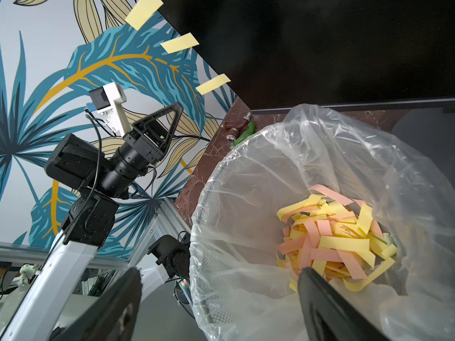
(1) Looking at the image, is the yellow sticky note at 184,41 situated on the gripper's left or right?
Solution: It's left for the yellow sticky note at 184,41.
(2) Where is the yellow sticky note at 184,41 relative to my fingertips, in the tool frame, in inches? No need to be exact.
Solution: It's 2 inches left, 5 inches up and 10 inches forward.
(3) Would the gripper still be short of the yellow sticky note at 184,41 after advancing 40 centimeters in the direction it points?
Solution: No
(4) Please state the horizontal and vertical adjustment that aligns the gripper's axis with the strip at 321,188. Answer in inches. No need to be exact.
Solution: The alignment correction needed for the strip at 321,188 in the gripper's frame is 6 inches right and 3 inches down.
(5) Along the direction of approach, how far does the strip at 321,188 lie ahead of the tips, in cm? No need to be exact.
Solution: 20 centimeters in the pointing direction.
